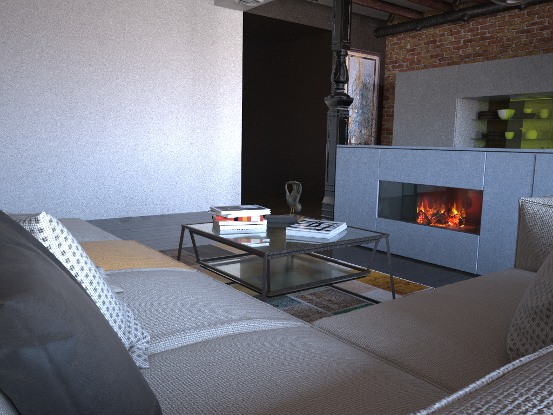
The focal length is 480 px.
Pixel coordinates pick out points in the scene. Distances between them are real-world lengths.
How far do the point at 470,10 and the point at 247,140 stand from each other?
13.7ft

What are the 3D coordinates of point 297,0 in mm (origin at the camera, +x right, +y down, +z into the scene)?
(280, -2752, 6285)

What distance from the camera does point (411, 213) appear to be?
357 cm

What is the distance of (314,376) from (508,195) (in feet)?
8.20

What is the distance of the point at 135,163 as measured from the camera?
17.2ft

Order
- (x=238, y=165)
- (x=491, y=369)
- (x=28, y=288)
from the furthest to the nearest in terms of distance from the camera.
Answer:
1. (x=238, y=165)
2. (x=491, y=369)
3. (x=28, y=288)

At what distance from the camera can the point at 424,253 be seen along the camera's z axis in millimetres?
3479

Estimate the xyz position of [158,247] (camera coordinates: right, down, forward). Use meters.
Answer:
(-0.94, 0.29, 3.83)

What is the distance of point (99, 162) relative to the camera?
5024mm

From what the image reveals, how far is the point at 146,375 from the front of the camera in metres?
0.90

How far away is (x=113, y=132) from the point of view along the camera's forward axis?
5.07 meters

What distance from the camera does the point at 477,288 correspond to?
5.17ft

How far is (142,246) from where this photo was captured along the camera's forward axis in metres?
2.20

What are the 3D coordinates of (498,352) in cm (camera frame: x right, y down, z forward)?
(50, 32, 108)

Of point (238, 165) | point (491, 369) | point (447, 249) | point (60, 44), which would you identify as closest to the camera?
point (491, 369)

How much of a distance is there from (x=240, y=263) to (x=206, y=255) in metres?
1.00

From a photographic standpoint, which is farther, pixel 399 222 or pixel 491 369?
pixel 399 222

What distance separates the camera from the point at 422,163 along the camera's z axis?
3.44 meters

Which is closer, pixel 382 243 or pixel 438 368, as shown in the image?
pixel 438 368

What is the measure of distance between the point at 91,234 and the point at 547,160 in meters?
2.55

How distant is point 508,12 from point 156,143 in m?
4.53

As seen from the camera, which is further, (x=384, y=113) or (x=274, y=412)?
(x=384, y=113)

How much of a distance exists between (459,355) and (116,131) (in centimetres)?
469
